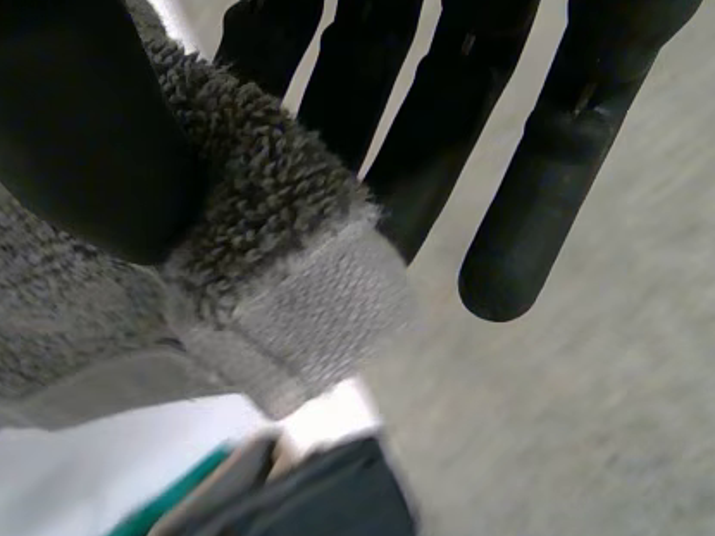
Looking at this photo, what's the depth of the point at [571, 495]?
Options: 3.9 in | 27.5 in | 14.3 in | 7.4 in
27.5 in
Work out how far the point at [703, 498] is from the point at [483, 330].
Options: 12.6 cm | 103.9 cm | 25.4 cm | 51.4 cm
25.4 cm
